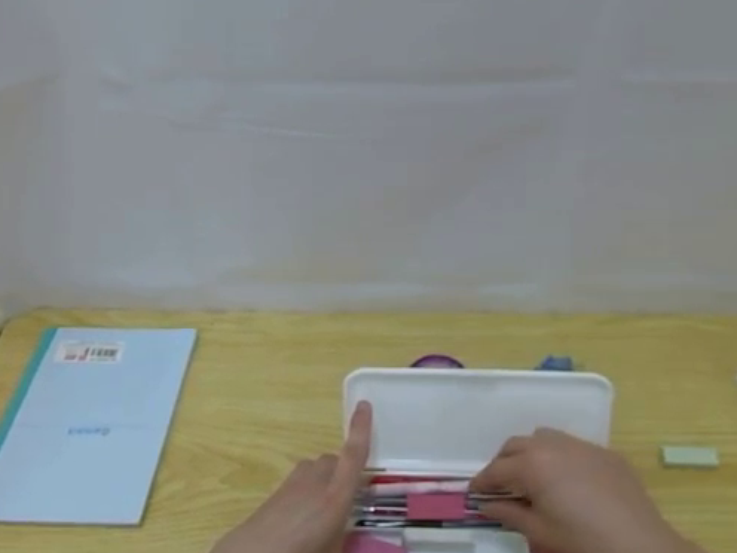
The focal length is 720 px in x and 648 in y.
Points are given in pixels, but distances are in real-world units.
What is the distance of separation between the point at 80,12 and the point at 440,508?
18.03 inches

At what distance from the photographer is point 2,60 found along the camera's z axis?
507 millimetres

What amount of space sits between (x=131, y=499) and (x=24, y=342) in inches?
8.71

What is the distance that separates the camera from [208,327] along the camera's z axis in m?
0.688

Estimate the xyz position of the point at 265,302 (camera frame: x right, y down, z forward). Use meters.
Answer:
(-0.097, 0.027, 0.692)

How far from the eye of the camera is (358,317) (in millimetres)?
698

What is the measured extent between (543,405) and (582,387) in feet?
0.108

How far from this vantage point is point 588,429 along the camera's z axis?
53.7cm

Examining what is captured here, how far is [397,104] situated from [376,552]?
1.182ft

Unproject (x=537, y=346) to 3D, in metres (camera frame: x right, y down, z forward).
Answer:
(0.156, 0.071, 0.659)

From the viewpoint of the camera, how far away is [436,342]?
671 mm

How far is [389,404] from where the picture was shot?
55.3 cm

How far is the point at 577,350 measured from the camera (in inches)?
25.66

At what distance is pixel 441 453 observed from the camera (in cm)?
55.1

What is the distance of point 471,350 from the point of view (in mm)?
663

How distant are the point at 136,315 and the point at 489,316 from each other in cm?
33.9

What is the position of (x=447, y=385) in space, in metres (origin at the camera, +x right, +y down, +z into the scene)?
(0.061, 0.093, 0.549)
